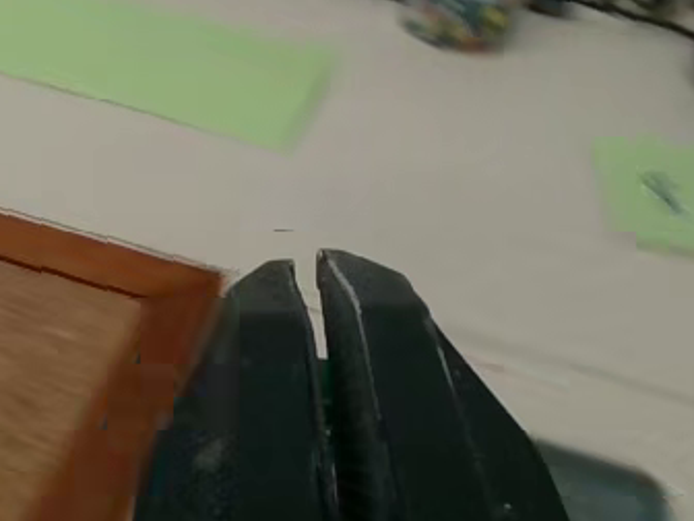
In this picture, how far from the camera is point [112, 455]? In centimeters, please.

19 centimeters.

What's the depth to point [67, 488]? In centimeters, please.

18 centimeters.

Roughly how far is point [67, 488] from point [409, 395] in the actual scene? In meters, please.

0.14 meters.

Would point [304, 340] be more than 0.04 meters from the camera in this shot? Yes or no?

Yes.

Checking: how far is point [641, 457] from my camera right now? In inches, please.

9 inches.

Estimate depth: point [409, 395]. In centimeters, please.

7 centimeters.

